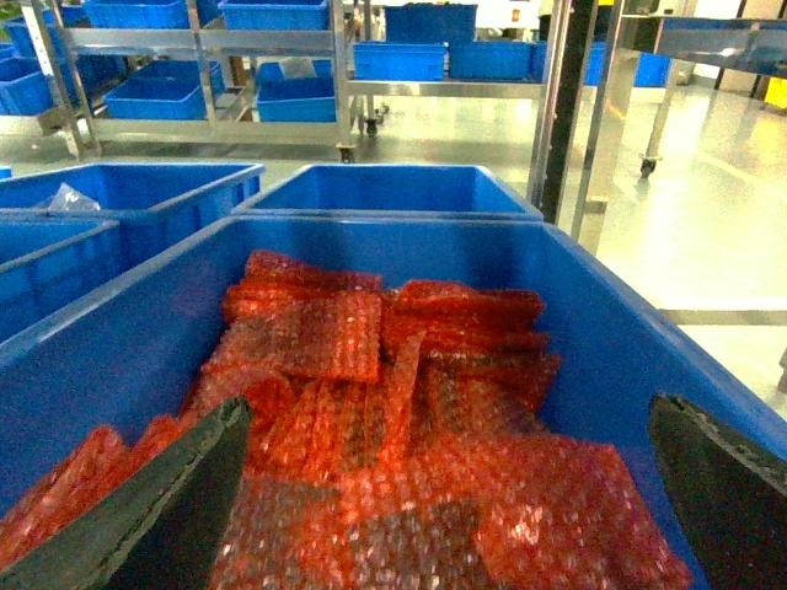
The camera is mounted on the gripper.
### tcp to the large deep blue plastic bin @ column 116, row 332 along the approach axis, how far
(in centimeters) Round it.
18

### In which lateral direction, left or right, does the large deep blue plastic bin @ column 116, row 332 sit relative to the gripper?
left

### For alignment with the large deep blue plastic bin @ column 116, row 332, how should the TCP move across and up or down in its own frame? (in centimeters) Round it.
19 to the left / 10 down

